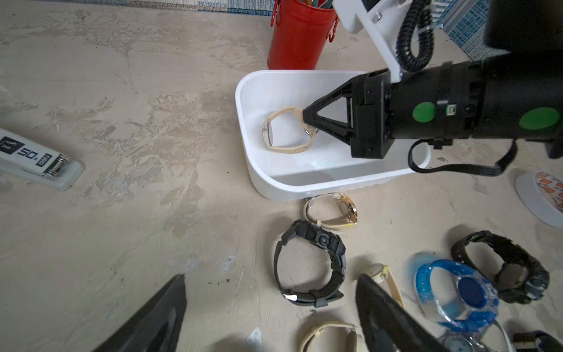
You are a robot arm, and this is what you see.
When listing objects in order starting from the image's left edge, does the chunky black watch at pixel x=319, y=237 come before or after the gripper?
=> after
If a horizontal line sweeps up the photo from its bottom edge, which would it touch first, the chunky black watch at pixel x=319, y=237 or the cream watch at pixel x=268, y=142?
=> the chunky black watch
From the camera's view, which side of the gripper is the chunky black watch at pixel x=319, y=237 not on, right or left?
=> left
